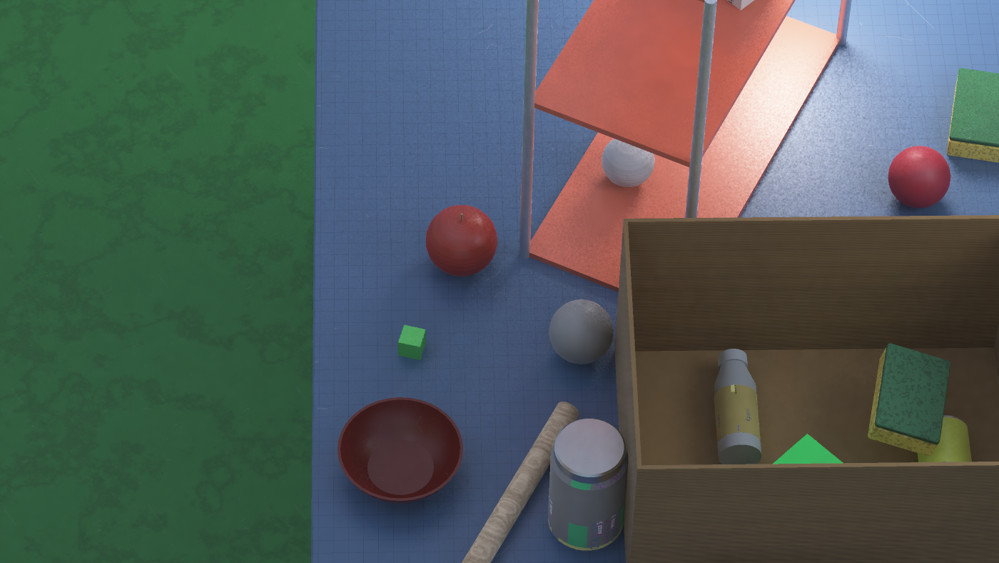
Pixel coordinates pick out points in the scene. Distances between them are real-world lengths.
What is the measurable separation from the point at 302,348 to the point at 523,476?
0.941 meters

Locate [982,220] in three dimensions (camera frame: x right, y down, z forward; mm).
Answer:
(481, -61, 3514)

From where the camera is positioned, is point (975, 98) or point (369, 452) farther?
point (975, 98)

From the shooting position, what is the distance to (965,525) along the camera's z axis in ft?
11.198

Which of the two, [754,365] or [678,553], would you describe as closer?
[678,553]

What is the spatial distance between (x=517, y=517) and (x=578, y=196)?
1.374 feet

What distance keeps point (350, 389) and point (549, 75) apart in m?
0.386

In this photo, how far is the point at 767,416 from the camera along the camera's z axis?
3.628 metres

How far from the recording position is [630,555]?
3442 millimetres

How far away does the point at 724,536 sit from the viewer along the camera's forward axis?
11.216ft

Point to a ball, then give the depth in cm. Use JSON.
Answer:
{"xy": [626, 163], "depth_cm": 376.0}

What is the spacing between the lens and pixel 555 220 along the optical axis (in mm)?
3774

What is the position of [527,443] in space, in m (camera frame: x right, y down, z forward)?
(0.029, 0.165, 3.607)

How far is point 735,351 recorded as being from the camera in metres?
3.632

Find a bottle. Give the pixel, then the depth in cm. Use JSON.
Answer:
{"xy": [736, 411], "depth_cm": 357.8}

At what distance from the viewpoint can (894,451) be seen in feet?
11.822

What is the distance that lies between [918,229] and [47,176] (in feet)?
4.863

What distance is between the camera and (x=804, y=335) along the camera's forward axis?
3.661m
